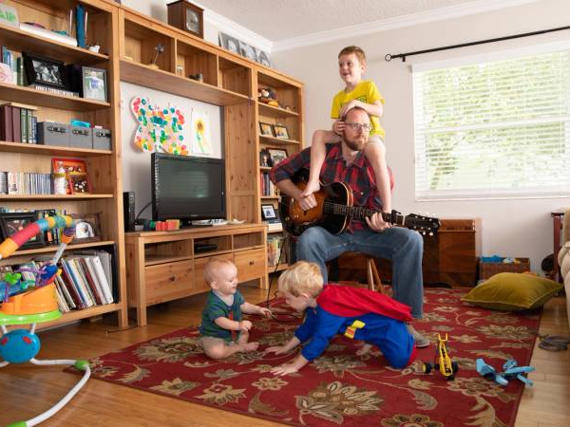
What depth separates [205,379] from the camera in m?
1.89

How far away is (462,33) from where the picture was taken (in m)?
4.34

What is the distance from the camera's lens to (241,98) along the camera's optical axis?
4130 mm

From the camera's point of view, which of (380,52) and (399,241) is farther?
(380,52)

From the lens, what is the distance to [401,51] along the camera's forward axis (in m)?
4.63

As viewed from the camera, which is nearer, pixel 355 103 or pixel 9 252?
pixel 9 252

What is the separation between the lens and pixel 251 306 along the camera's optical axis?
233 centimetres

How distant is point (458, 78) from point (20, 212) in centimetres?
370

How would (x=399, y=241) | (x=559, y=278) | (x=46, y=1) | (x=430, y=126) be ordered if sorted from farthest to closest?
(x=430, y=126) > (x=559, y=278) > (x=46, y=1) > (x=399, y=241)

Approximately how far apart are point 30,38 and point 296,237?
69.0 inches

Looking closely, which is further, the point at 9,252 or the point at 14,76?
the point at 14,76

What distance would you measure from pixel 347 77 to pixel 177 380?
6.60 ft

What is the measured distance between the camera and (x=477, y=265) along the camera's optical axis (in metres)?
3.99

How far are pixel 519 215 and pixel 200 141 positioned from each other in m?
2.82

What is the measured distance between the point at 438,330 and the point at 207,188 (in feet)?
6.77

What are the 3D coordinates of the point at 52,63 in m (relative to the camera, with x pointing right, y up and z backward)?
(-1.31, 0.85, -2.74)

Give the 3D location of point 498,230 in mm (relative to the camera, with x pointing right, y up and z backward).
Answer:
(1884, -147, -4215)

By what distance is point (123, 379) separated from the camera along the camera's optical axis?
1913 mm

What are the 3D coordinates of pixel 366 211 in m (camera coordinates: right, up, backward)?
(0.40, 0.01, -2.38)

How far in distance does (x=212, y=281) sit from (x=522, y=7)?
370 cm

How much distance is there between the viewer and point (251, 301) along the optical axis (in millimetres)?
3496

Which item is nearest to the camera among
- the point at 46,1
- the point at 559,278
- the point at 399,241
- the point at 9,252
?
the point at 9,252

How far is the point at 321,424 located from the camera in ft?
4.75
